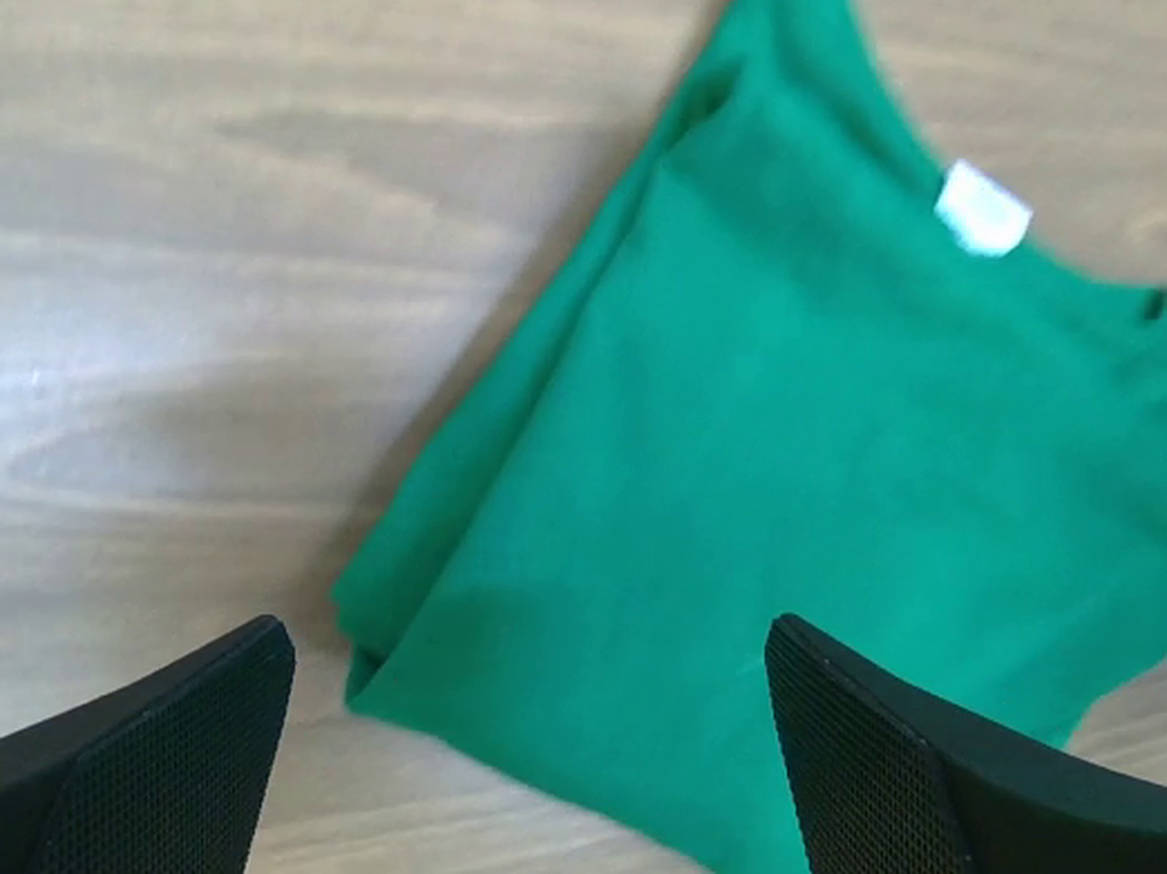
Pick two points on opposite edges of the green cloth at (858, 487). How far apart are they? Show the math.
Physical size ≈ 21.6 cm
Edge pixels: (628, 823), (1027, 243)
Size in the image = √((1027 − 628)² + (823 − 243)²) = 704 px
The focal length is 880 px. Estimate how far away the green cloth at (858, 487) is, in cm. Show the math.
Depth = focal length × physical size ÷ size in the image = 880 × 21.6 ÷ 704 = 27.0 cm
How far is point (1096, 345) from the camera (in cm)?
28.3
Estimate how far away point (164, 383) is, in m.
0.201
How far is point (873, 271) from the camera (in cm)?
24.3
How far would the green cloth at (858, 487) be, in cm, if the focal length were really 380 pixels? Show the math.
Depth = focal length × physical size ÷ size in the image = 380 × 21.6 ÷ 704 = 11.7 cm
